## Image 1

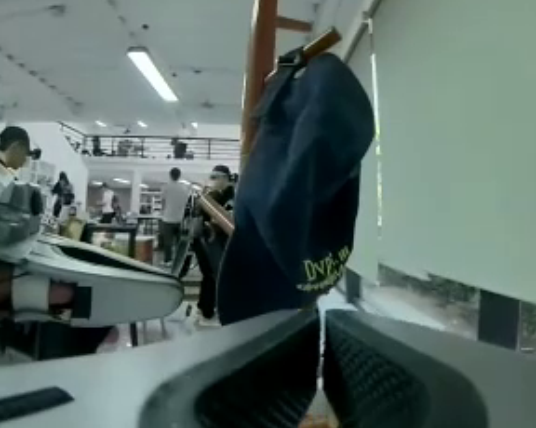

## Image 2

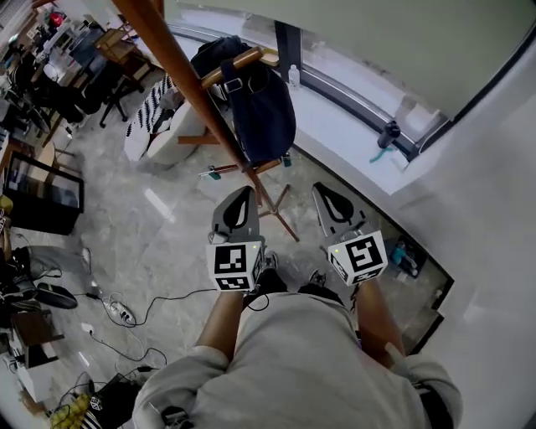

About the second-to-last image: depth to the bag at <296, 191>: 191 millimeters
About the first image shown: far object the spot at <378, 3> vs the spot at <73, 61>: the spot at <73, 61>
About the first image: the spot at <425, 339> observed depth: 76 millimeters
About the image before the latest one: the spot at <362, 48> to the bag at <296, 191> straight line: 2083 millimeters
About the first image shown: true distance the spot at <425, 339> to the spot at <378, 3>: 1982 millimeters
